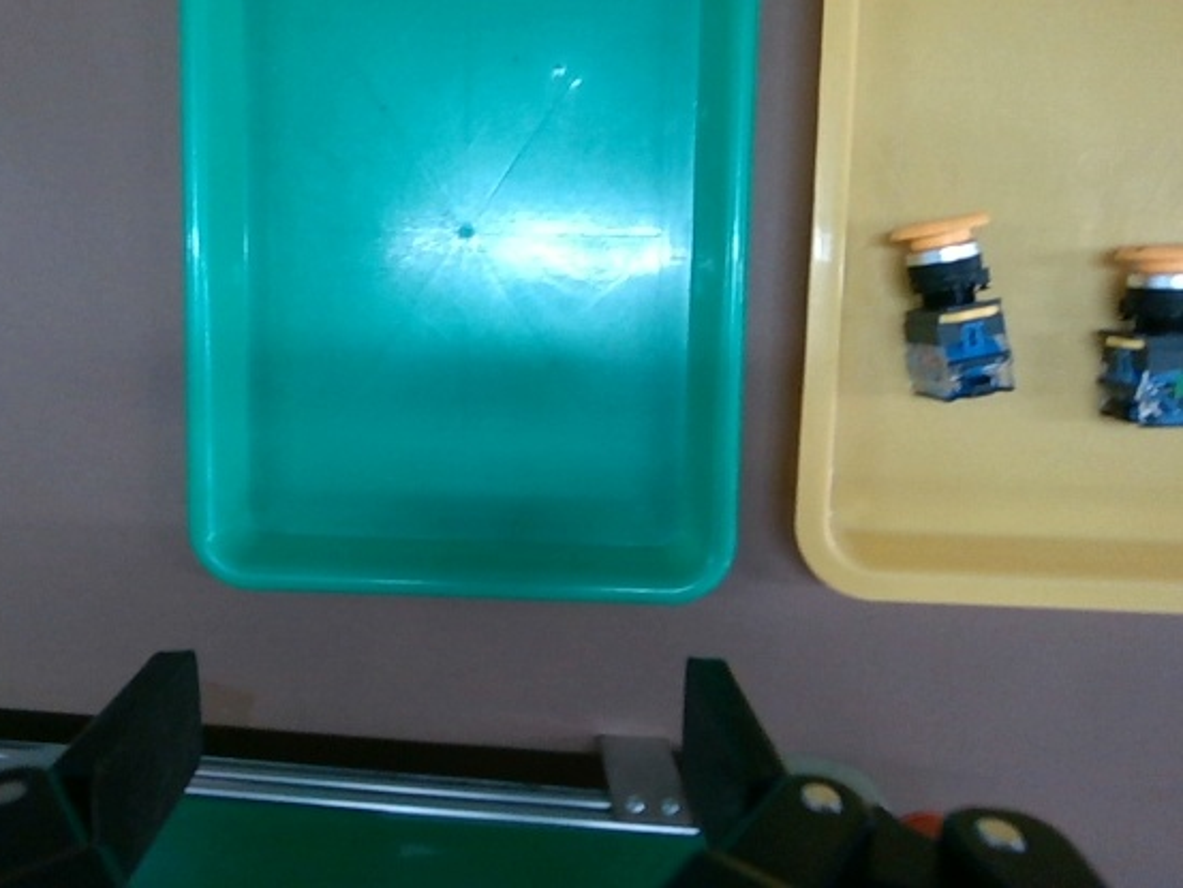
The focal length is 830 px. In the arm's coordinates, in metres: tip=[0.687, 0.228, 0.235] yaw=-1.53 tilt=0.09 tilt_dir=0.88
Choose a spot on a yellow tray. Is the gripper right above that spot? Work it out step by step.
Yellow tray: at (1004, 31)
Going straight down, the gripper lands at: (508, 473)
Offset right in the picture ≈ 0.224 m
Offset up in the picture ≈ 0.198 m
Picture right, in the arm's axes = (cos(yaw), sin(yaw)) = (cos(-1.53), sin(-1.53)) = (0.041, -0.999)
Picture up, in the arm's axes = (-sin(yaw), cos(yaw)) = (0.999, 0.041)
Move = offset right × picture right + offset up × picture up = 0.224 × (0.041, -0.999) + 0.198 × (0.999, 0.041) = (0.207, -0.216) m
Target = tip + move = (0.687, 0.228) + (0.207, -0.216) = (0.894, 0.012) m
Length of the move = √(0.207² + (-0.216)²) = 0.299 m
Lined up (within 0.02 m)? 0.299 ≥ 0.02, so no
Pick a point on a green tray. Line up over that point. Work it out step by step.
Green tray: at (471, 73)
Going straight down, the gripper lands at: (508, 473)
Offset right in the picture ≈ -0.013 m
Offset up in the picture ≈ 0.187 m
Picture right, in the arm's axes = (cos(yaw), sin(yaw)) = (cos(-1.53), sin(-1.53)) = (0.041, -0.999)
Picture up, in the arm's axes = (-sin(yaw), cos(yaw)) = (0.999, 0.041)
Move = offset right × picture right + offset up × picture up = -0.013 × (0.041, -0.999) + 0.187 × (0.999, 0.041) = (0.186, 0.021) m
Target = tip + move = (0.687, 0.228) + (0.186, 0.021) = (0.873, 0.249) m
Length of the move = √(0.186² + 0.021²) = 0.187 m
Lined up to begin with (within 0.02 m)? 0.187 ≥ 0.02, so no
